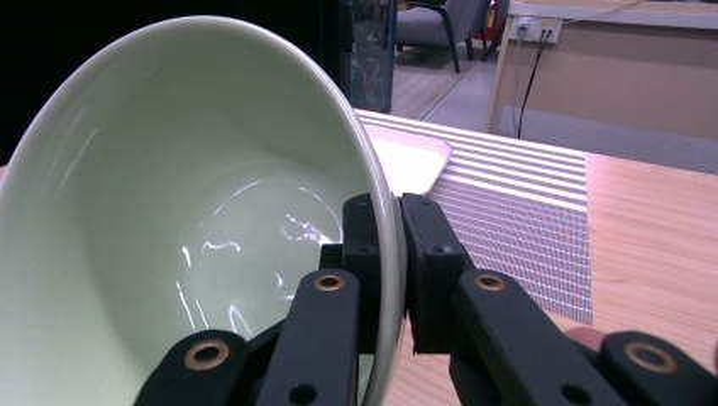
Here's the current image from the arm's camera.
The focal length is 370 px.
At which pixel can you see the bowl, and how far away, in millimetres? x=187, y=220, 174 mm
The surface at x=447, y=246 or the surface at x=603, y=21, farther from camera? The surface at x=603, y=21.
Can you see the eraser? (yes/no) No.
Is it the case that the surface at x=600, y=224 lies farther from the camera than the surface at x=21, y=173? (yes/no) Yes.
